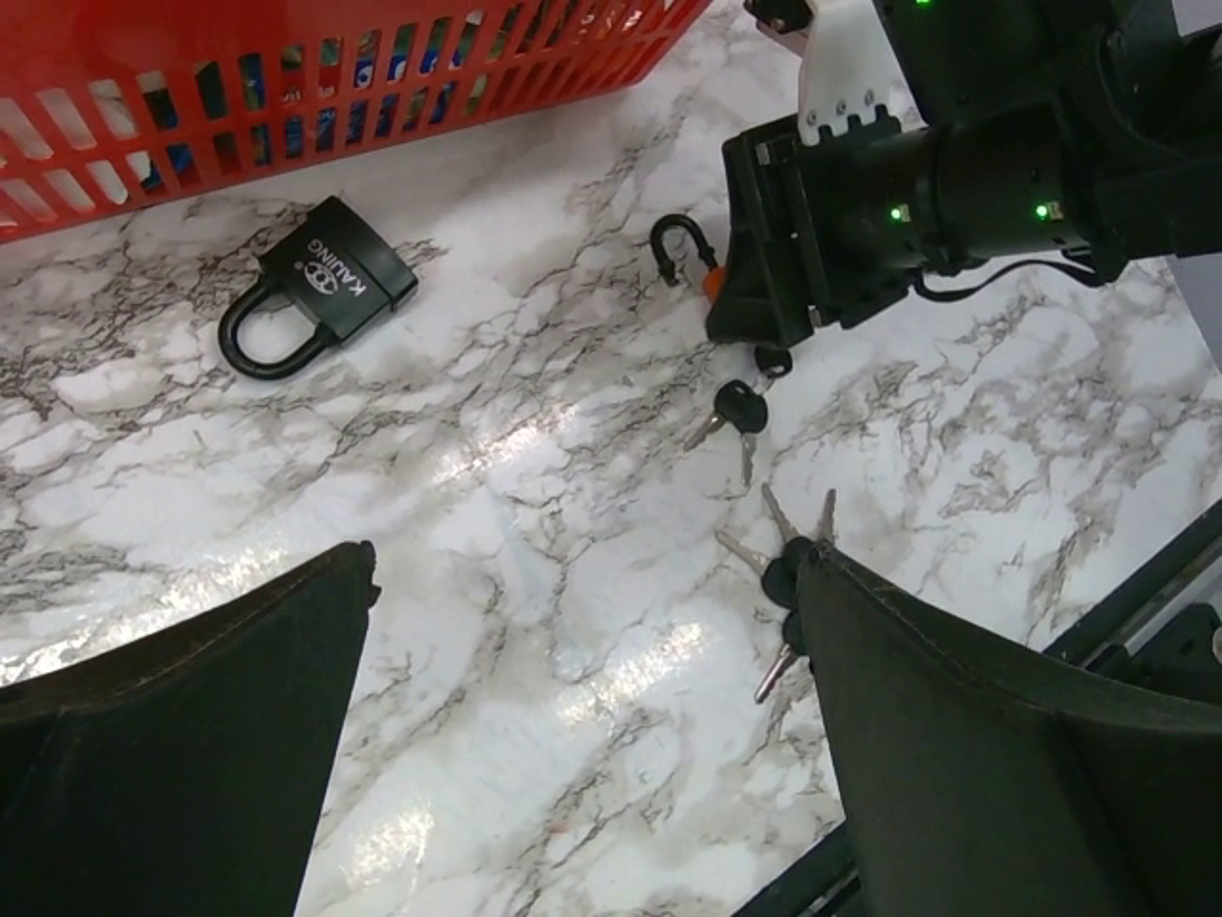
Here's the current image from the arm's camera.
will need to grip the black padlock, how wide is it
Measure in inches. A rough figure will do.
about 2in
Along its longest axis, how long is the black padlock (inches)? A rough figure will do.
about 3in
